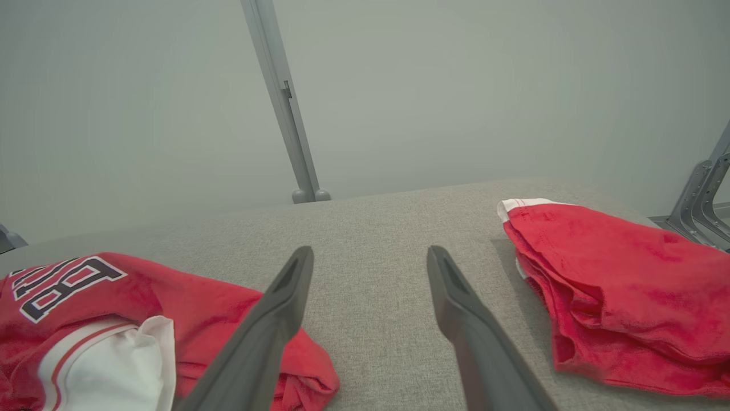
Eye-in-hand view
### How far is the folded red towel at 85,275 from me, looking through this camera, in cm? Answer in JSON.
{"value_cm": 19.9}

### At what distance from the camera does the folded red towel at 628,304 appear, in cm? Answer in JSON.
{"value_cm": 15.8}

